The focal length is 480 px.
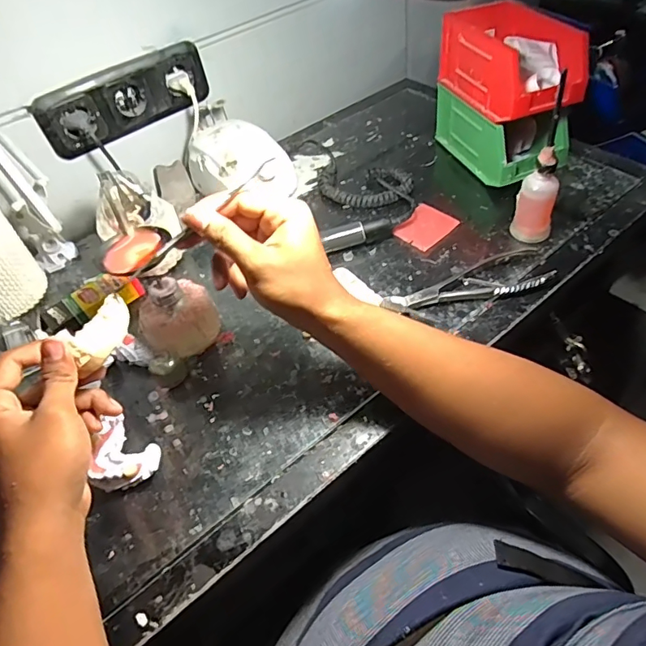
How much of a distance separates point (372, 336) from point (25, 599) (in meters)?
0.273

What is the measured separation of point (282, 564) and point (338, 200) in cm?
42.5

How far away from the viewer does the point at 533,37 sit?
0.554 metres

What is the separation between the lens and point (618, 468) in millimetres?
346

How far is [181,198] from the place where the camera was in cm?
69.6

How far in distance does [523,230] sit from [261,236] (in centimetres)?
31.0

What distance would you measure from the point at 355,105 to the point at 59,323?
0.564 meters

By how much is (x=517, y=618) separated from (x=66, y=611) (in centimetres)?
28.7

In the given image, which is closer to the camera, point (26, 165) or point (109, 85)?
point (26, 165)

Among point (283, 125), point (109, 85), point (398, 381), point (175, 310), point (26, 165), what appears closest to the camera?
point (398, 381)

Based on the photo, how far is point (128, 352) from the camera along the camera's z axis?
0.497 m

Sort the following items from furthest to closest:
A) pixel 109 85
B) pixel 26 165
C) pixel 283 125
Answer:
pixel 283 125
pixel 109 85
pixel 26 165

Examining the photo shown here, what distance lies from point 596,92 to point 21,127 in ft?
3.042

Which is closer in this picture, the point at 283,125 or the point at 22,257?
the point at 22,257

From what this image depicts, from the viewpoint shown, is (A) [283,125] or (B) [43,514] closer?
(B) [43,514]

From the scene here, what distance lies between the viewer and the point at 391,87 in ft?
2.730

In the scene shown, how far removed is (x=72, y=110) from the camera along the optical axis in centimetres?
58.4

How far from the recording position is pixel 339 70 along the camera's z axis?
0.783 meters

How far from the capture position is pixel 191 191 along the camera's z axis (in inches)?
27.13

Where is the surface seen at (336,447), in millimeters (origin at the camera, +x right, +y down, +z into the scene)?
(12, 106, 423)

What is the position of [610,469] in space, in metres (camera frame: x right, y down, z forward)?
(0.210, 0.106, 0.349)

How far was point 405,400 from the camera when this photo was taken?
399 mm

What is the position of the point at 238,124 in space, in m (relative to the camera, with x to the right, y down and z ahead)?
(-0.113, -0.268, 0.644)
